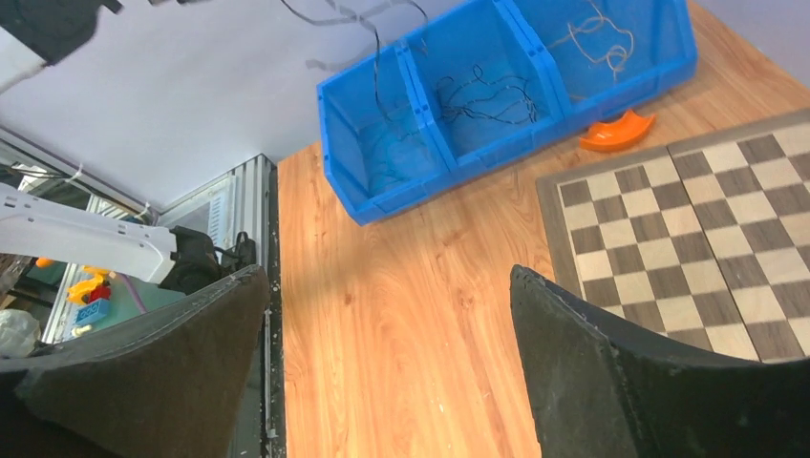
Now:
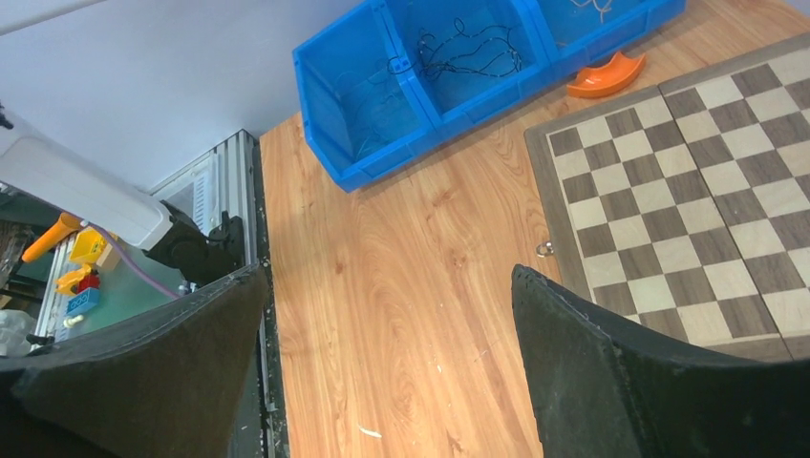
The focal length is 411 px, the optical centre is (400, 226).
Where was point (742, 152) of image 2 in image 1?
[746, 217]
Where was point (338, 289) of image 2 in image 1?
[346, 320]
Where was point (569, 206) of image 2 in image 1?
[576, 257]
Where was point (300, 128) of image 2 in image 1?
[318, 157]
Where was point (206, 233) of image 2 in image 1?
[219, 253]
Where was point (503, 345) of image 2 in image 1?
[506, 390]
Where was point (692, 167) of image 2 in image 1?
[697, 228]
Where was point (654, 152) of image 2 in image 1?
[661, 210]
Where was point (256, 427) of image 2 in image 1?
[255, 453]
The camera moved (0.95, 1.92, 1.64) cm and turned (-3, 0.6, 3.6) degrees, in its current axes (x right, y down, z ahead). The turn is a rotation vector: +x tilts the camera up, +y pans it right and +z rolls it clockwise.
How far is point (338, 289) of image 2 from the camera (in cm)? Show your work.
Same point in image 1: (346, 320)
Lens distortion: small
Corrected for the turn = (346, 320) rotated by (3, -0.6, -3.6) degrees = (348, 301)
Parallax in y = 301 - 289 = 12 px
Pixels from centre = 301 - 226 = 75 px
Depth = (focal length × move down - pixels from centre × move ahead) / parallax = (411 × 1.92 - 75 × 1.64) / 12 = (789.12 - 123) / 12 = 666.12 / 12 = 55.5 cm
